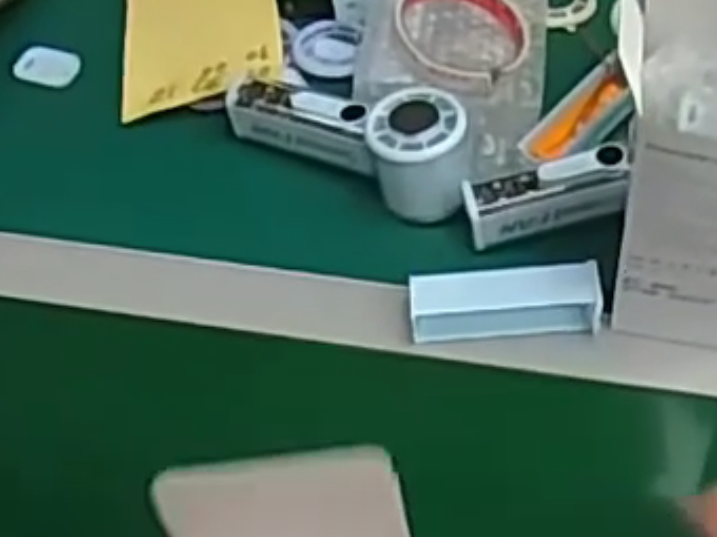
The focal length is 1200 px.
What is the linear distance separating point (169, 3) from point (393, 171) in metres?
0.24

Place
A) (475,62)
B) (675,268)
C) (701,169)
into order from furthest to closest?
(475,62)
(675,268)
(701,169)

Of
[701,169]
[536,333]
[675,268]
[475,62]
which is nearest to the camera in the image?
[701,169]

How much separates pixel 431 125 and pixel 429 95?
28 millimetres

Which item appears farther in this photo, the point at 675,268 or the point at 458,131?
the point at 458,131

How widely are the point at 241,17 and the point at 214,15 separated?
21 millimetres

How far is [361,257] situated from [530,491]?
0.22 m

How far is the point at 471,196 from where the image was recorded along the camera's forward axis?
0.66 metres

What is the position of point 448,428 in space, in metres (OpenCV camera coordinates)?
(0.061, 0.108, 0.811)

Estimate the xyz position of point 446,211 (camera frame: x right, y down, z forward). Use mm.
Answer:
(50, -32, 678)

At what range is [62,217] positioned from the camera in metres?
0.74

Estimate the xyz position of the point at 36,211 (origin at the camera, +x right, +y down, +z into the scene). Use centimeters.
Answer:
(-19.3, -3.5, 74.5)

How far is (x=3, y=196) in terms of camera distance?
0.75 metres

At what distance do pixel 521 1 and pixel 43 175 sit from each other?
32.6 centimetres

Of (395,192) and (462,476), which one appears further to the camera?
(462,476)

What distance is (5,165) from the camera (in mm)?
764

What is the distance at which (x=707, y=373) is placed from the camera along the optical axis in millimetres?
641

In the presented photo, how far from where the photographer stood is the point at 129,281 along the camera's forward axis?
737mm

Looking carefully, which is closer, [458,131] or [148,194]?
[458,131]

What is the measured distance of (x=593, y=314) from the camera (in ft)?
2.08

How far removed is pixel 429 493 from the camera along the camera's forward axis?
814mm

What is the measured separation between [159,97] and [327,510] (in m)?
0.45

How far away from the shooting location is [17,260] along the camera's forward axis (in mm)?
731
